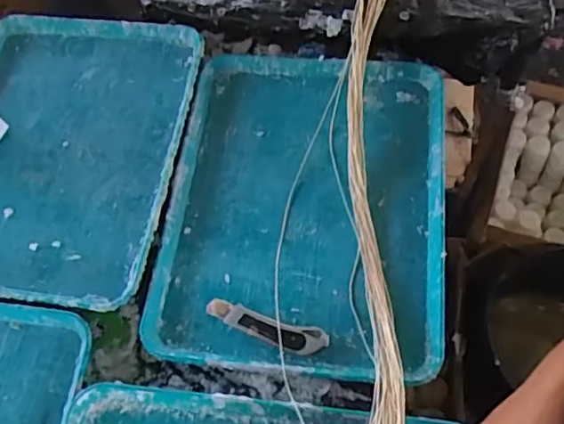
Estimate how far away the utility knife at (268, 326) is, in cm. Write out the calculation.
Edges: (205, 309), (328, 345)
Physical size parallel to the image plane ≈ 14.8 cm
Apparent size = sqrt((328 - 205)^2 + (345 - 309)^2) = 128 px
Focal length ≈ 570 px
Distance from the camera = focal length * physical size / apparent size = 570 * 14.8 / 128 = 65.9 cm
